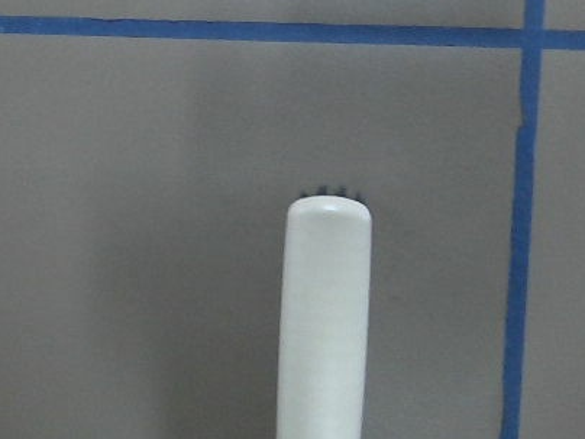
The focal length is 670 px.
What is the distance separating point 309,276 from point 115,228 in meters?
0.117

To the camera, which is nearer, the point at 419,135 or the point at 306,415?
the point at 306,415

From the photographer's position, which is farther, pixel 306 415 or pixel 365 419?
pixel 365 419

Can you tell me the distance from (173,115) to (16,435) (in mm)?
199

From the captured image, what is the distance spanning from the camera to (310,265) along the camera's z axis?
320mm

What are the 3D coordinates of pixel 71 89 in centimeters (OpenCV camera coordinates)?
(-12.1, -7.2, 36.6)

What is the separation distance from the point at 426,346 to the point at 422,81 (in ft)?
0.453

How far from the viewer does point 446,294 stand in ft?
1.148

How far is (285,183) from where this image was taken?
356mm

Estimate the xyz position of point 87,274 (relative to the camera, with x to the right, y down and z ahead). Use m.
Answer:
(-0.113, 0.030, 0.368)

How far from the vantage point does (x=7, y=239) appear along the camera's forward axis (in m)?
0.370

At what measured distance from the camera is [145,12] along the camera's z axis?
36.1 centimetres

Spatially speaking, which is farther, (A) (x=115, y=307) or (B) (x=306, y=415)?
(A) (x=115, y=307)

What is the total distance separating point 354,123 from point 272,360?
13.3 cm

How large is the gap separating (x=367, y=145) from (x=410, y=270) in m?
0.069

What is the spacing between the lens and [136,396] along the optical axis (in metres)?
0.367

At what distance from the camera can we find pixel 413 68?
1.142ft

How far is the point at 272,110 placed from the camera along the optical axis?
1.166 feet

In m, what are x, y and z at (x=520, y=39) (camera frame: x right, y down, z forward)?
(0.116, -0.091, 0.343)

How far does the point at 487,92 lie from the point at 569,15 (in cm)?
5.5

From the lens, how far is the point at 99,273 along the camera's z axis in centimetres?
36.7
